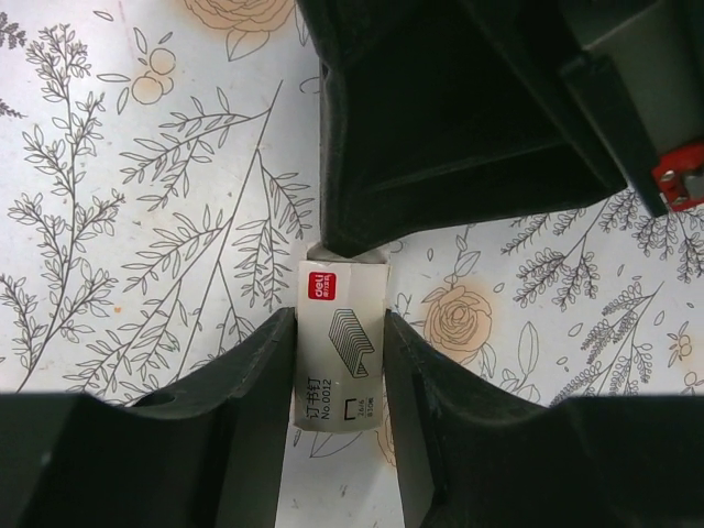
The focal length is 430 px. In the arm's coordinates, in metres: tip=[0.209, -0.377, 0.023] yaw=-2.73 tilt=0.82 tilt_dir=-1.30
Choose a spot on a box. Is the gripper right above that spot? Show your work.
Box: at (341, 290)
Where the gripper would land: (339, 320)
Error right in the image ≈ -0.001 m
Error up in the image ≈ 0.012 m
Image right, in the arm's axes = (cos(yaw), sin(yaw)) = (cos(-2.73), sin(-2.73)) = (-0.916, -0.400)
Image up, in the arm's axes = (-sin(yaw), cos(yaw)) = (0.400, -0.916)
Move = error right × image right + error up × image up = -0.001 × (-0.916, -0.400) + 0.012 × (0.400, -0.916) = (0.006, -0.011) m
Target = tip + move = (0.209, -0.377) + (0.006, -0.011) = (0.215, -0.388) m
Length of the move = √(0.006² + (-0.011)²) = 0.013 m
Lined up (within 0.02 m)? 0.013 < 0.02, so yes
